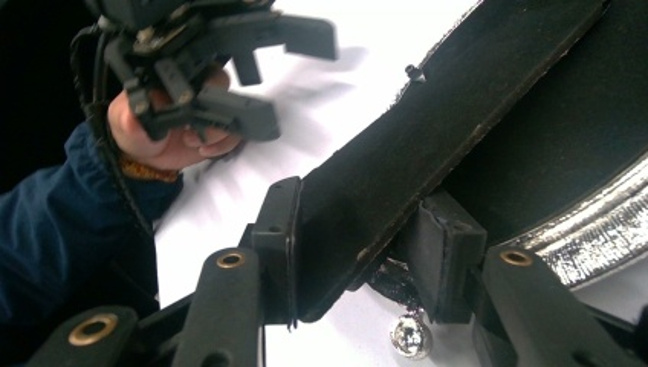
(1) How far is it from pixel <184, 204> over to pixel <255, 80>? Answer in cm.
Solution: About 13.2 cm apart.
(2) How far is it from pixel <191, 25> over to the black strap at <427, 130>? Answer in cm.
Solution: About 18.0 cm apart.
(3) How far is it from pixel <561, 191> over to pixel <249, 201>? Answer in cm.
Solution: About 18.3 cm apart.
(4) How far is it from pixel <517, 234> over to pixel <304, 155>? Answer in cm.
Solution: About 14.5 cm apart.
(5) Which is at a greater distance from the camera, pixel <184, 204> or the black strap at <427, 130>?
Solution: Pixel <184, 204> is the farther one.
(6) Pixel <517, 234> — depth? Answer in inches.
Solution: Around 3.3 in.
